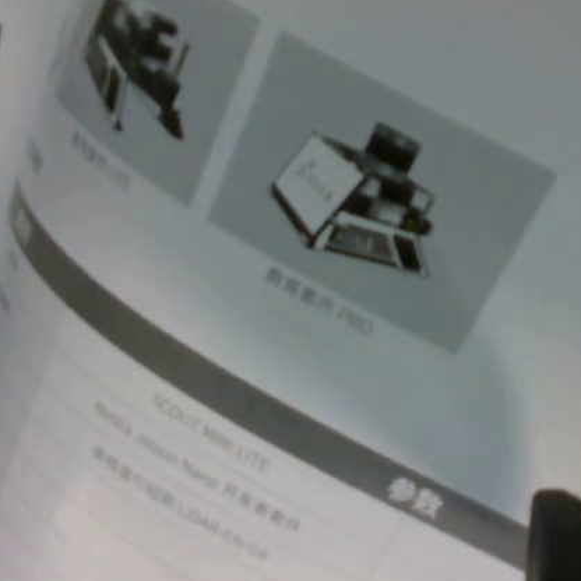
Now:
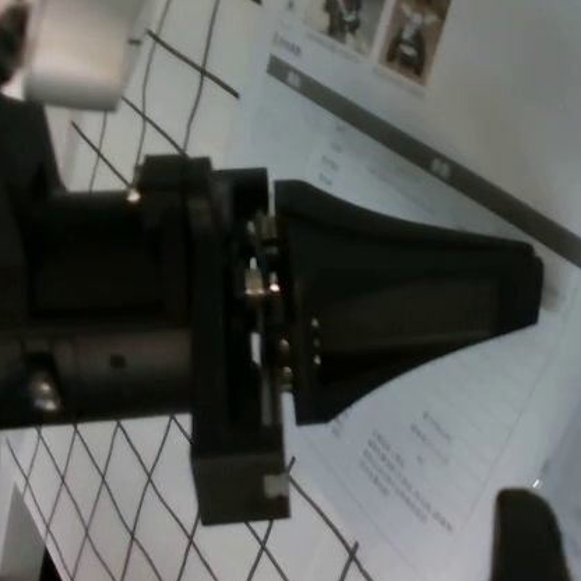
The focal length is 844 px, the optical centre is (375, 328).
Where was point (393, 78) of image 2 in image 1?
out of view
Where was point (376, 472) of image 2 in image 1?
out of view
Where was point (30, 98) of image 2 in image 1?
moved
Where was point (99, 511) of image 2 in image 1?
out of view
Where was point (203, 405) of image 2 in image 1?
moved
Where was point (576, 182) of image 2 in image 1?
out of view
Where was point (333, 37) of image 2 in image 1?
out of view
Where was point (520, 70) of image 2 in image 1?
out of view
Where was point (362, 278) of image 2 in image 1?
out of view
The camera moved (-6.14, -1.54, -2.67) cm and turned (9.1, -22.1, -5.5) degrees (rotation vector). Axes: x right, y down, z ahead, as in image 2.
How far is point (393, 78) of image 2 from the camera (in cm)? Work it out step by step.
Same point in image 1: out of view, so can't triangulate
Depth ≈ 28.2 cm
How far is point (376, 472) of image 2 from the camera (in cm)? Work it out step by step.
Same point in image 1: out of view, so can't triangulate
Depth ≈ 29.3 cm
